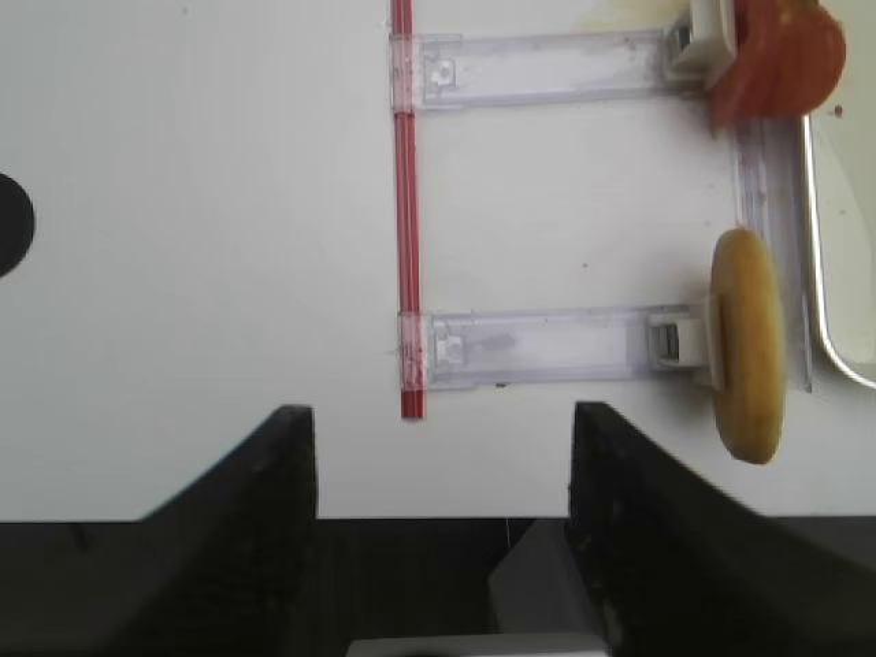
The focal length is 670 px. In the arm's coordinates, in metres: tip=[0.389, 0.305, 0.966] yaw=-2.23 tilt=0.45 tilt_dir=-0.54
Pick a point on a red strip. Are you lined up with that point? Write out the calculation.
Red strip: pixel (412, 396)
Where the gripper would land: (464, 381)
Error right in the image ≈ -0.026 m
Error up in the image ≈ -0.007 m
Image right, in the arm's axes = (cos(yaw), sin(yaw)) = (cos(-2.23), sin(-2.23)) = (-0.612, -0.790)
Image up, in the arm's axes = (-sin(yaw), cos(yaw)) = (0.790, -0.612)
Move = error right · image right + error up · image up = -0.026 · (-0.612, -0.790) + (-0.007) · (0.790, -0.612) = (0.010, 0.025) m
Goal = tip + move = (0.389, 0.305) + (0.010, 0.025) = (0.399, 0.330) m
Distance to move = √(0.010² + 0.025²) = 0.027 m
Lined up (within 0.02 m)? 0.027 ≥ 0.02, so no
